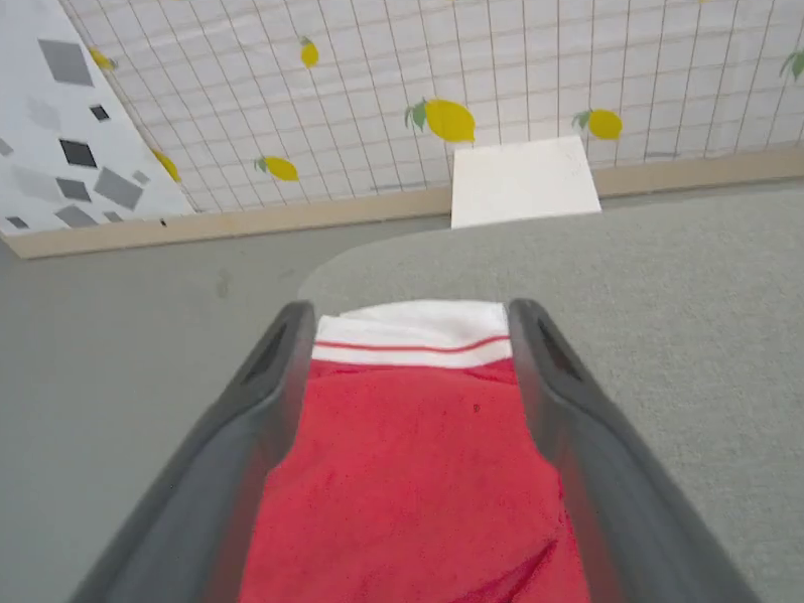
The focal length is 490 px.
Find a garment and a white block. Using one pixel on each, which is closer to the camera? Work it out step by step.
Garment: pixel (413, 564), depth ≈ 19.2 cm
White block: pixel (520, 181), depth ≈ 77.8 cm
Compare the depths: 19.2 < 77.8
Closer: garment
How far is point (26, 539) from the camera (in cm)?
72.3
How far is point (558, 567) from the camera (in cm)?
19.6
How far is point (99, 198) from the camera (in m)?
1.047
